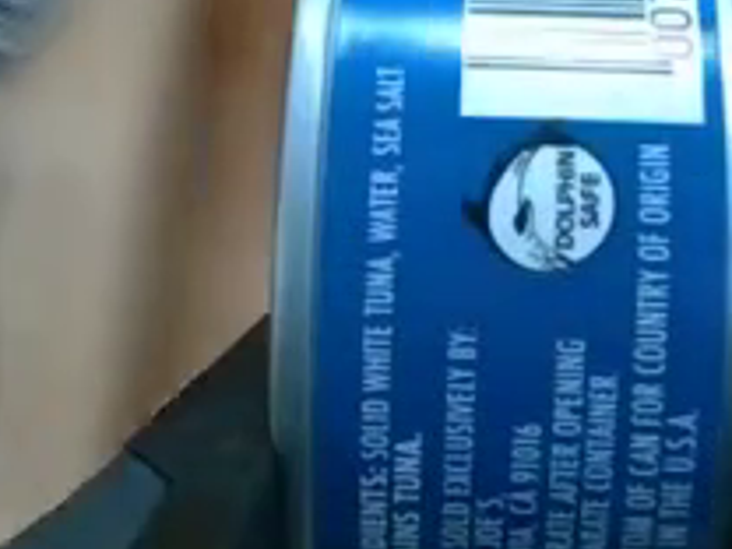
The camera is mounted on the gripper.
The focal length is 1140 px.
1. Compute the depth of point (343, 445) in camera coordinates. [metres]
Its depth is about 0.077 m.
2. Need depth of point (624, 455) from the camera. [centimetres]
Around 7.5 cm.
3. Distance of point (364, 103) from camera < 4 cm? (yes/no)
no
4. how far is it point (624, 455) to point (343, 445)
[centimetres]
Just about 1.8 cm.
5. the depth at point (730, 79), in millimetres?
Roughly 75 mm.
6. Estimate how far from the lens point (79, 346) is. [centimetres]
The camera is 23.3 cm from point (79, 346).
